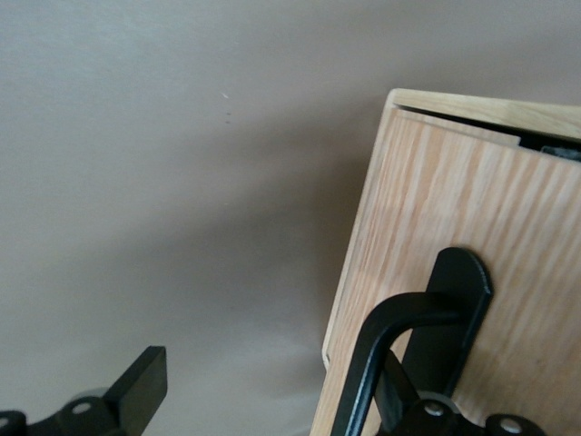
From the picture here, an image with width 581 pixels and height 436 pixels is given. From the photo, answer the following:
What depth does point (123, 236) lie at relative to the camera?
0.341 meters

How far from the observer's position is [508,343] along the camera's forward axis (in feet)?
0.407

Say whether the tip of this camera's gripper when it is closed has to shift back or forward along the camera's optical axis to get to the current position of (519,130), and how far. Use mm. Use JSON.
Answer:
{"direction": "forward", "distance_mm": 36}

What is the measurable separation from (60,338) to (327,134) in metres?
0.349

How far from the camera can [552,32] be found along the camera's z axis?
14.09 inches

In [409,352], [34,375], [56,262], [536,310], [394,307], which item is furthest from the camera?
[34,375]

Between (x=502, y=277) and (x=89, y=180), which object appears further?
(x=89, y=180)

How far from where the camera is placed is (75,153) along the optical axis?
302mm

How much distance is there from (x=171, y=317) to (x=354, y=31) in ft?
1.128

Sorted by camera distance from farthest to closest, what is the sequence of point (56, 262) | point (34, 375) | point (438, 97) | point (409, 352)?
point (34, 375)
point (56, 262)
point (438, 97)
point (409, 352)

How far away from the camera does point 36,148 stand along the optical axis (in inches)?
11.58

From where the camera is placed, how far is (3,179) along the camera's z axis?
0.298 meters

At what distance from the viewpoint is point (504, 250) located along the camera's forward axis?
0.131 metres

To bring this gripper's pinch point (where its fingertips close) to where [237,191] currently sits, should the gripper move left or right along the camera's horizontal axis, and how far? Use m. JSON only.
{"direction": "left", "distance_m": 0.043}

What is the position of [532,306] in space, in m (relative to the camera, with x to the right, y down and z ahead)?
(0.080, 0.028, 0.117)

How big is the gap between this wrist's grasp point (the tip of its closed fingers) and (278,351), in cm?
30.0

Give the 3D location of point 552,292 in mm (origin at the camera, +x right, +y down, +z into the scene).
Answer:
(83, 22, 112)

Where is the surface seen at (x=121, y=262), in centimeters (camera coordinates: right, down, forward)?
(-17.2, 4.0, 35.1)

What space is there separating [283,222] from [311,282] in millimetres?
87

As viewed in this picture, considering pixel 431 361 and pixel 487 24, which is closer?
pixel 431 361

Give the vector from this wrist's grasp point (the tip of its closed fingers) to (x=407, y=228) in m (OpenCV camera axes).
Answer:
(0.077, -0.049, 0.035)

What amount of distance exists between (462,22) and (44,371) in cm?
55.9

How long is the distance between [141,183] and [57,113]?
0.084 m

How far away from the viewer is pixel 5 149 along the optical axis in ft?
0.949

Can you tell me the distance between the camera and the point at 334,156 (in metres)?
0.358

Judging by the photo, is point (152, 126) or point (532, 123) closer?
point (532, 123)

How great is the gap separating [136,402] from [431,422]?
96mm
